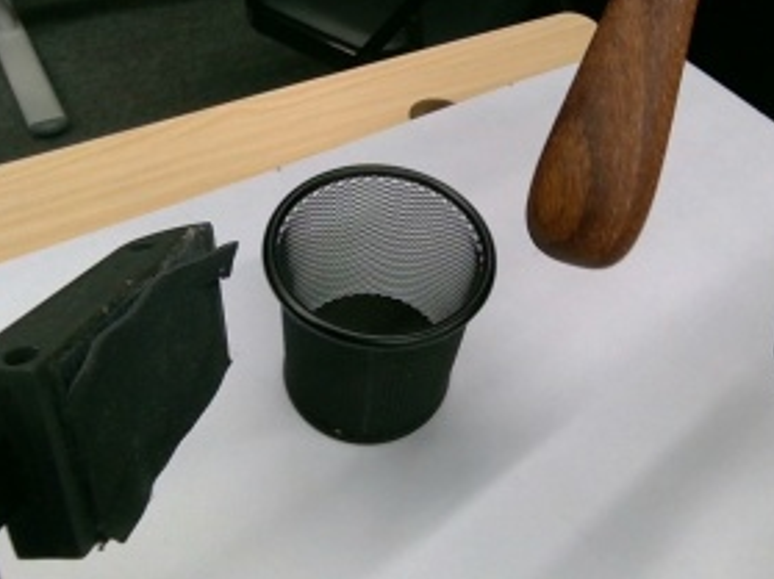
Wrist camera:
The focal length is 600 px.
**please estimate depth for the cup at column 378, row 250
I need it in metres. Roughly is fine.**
approx. 0.30 metres

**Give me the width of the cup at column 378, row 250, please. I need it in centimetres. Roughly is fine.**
approx. 8 centimetres

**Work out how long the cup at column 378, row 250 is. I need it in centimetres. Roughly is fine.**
approx. 13 centimetres

